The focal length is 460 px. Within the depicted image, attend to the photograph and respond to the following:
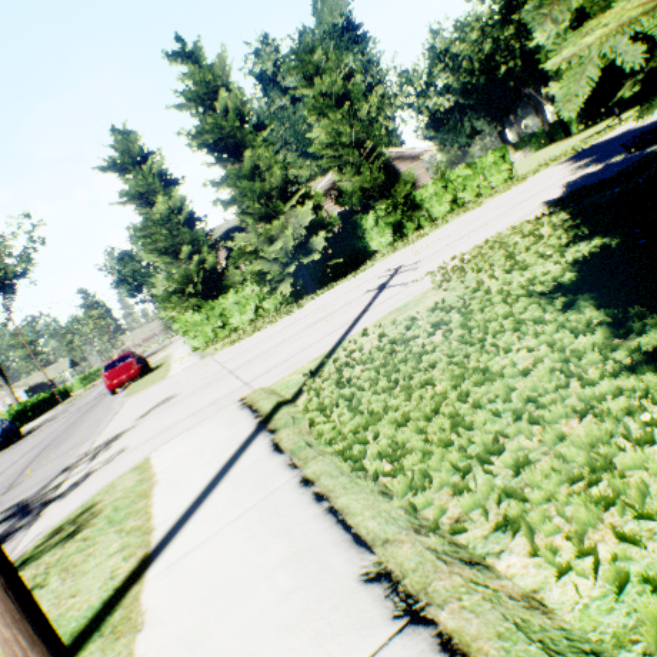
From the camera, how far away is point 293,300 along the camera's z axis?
23.5m

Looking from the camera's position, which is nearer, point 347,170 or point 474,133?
point 347,170

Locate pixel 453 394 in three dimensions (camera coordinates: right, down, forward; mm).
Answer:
(935, 481, 3404)

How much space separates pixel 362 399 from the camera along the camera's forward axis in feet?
14.7

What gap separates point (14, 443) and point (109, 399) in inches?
354

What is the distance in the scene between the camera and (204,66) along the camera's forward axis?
18.2 metres

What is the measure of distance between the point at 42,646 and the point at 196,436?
3.57m

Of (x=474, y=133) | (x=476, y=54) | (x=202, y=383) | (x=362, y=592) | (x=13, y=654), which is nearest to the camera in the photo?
(x=362, y=592)

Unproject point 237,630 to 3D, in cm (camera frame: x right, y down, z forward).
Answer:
(-40, 136, 223)

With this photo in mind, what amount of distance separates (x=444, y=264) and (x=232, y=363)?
6098 mm

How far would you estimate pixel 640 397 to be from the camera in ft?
7.64

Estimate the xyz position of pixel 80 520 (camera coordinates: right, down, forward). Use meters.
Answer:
(-2.64, 2.03, 5.24)

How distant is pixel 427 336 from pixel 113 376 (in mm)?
20989

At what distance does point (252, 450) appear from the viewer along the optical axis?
446 centimetres

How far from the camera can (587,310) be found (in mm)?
3478

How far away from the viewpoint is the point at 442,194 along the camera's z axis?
26288 mm

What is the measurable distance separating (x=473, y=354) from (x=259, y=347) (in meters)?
9.00

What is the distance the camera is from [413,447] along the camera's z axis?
3085 mm

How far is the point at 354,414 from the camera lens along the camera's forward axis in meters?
4.10

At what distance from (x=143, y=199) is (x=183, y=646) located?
25098mm

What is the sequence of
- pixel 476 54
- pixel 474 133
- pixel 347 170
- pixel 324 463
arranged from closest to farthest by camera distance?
1. pixel 324 463
2. pixel 347 170
3. pixel 476 54
4. pixel 474 133

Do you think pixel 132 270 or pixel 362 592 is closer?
pixel 362 592

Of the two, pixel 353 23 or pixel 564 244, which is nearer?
pixel 564 244
